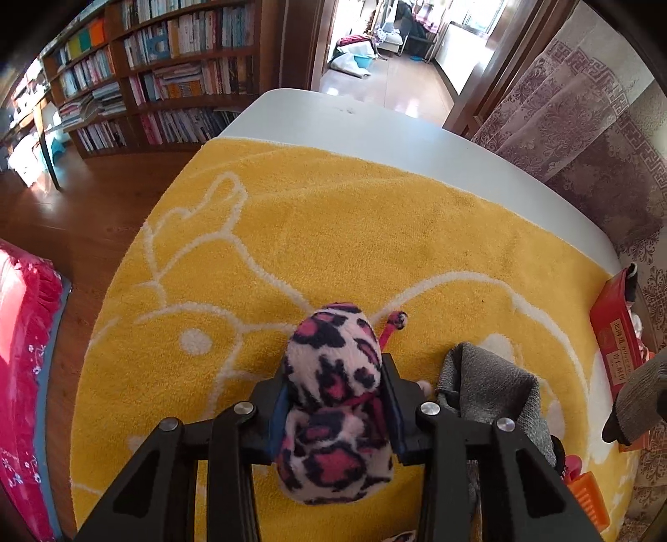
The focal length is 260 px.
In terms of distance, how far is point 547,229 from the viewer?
0.251 m

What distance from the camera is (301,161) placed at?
20.0 cm

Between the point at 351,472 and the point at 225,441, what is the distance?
4.3cm

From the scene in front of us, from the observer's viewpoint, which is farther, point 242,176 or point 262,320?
point 242,176

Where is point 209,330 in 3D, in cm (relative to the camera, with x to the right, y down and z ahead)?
(-7.4, 2.1, 13.3)

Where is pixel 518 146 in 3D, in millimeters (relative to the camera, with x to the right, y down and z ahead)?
(291, -239, 287)

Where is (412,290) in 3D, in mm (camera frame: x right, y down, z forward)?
(49, -2, 167)

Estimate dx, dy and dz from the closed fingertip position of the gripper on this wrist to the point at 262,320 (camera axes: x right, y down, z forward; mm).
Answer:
(-43, -19, 11)

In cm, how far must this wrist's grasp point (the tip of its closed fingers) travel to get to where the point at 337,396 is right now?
4.0

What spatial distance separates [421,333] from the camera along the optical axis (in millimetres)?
156

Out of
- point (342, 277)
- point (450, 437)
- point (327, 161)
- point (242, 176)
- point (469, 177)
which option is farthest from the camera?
point (469, 177)

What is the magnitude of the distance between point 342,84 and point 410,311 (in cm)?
234.3

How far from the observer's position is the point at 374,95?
1653 mm

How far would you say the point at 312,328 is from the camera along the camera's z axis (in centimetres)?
10.2

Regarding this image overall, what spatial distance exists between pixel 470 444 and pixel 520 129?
1.507 feet

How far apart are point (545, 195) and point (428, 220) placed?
12.22 inches

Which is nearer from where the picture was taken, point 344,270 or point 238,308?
point 238,308

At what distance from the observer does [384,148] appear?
239 mm

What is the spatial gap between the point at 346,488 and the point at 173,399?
0.104 m

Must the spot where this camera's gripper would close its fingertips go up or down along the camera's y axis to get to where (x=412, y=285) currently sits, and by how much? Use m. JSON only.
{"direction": "up", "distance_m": 0.040}

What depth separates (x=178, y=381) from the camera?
117mm

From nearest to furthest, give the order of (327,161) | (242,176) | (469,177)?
1. (242,176)
2. (327,161)
3. (469,177)

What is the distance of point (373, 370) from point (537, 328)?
0.183 meters

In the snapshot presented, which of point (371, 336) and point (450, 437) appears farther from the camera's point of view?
point (371, 336)

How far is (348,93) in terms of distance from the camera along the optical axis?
1.589 m

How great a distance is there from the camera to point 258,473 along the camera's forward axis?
10.7 centimetres

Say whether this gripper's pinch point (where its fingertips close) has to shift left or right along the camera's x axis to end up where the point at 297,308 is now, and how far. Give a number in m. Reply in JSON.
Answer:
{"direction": "left", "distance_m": 0.024}
